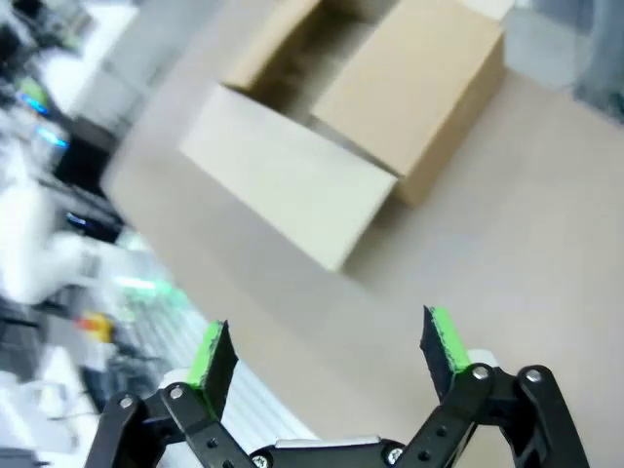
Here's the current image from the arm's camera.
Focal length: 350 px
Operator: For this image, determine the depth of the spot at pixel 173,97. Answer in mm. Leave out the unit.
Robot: 771
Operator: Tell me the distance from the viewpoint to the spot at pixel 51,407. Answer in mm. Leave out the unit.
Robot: 764
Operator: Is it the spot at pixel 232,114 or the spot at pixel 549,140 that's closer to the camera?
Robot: spot at pixel 549,140
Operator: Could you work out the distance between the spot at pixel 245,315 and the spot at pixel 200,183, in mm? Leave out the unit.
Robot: 271
